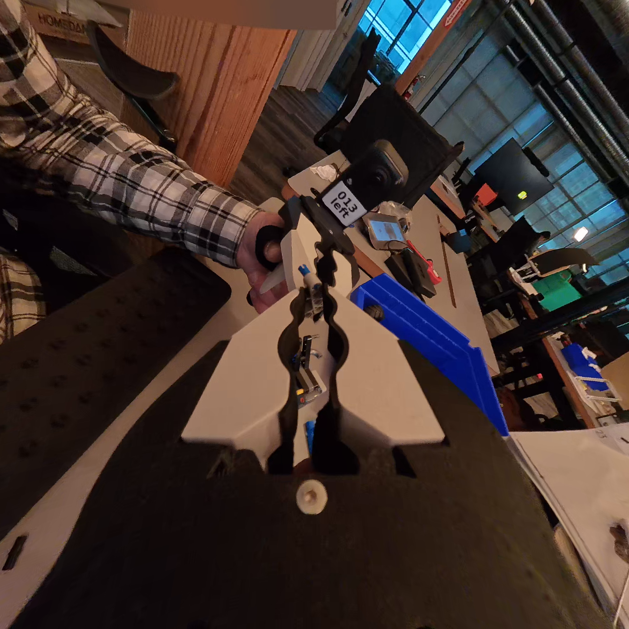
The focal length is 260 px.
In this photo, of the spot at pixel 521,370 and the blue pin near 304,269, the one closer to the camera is the blue pin near 304,269.
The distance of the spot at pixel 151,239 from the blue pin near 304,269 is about 0.49 metres.
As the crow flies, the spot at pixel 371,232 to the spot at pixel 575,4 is 5.49 metres.
